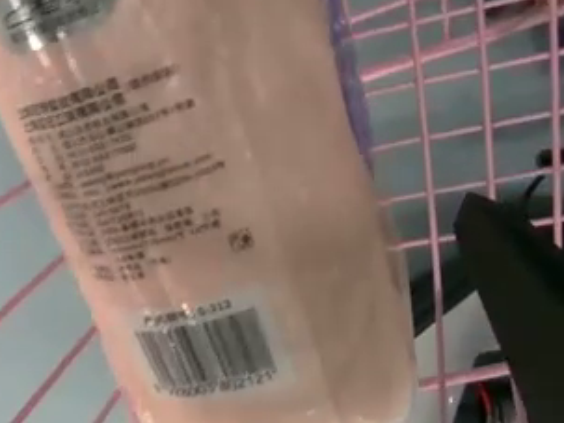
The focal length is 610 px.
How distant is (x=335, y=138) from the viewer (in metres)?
0.14

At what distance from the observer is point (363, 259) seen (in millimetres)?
152

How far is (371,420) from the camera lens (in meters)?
0.16

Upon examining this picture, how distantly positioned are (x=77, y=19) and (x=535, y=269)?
0.09 m

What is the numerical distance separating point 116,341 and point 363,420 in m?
0.06

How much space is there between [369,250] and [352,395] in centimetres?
3.6

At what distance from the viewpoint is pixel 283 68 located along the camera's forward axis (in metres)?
0.13

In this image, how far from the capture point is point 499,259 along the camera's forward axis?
0.12 meters

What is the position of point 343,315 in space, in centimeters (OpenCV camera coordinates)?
(1.4, 2.5, 14.9)

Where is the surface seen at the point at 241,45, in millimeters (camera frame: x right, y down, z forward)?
(-9, -34, 127)

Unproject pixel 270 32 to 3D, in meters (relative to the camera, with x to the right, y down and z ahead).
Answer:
(-0.003, -0.037, 0.131)

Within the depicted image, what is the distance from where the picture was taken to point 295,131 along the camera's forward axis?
0.14 meters

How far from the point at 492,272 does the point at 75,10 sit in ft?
0.30

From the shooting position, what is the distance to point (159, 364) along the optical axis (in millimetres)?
146

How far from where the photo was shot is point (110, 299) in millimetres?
140

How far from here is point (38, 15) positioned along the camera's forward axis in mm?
115
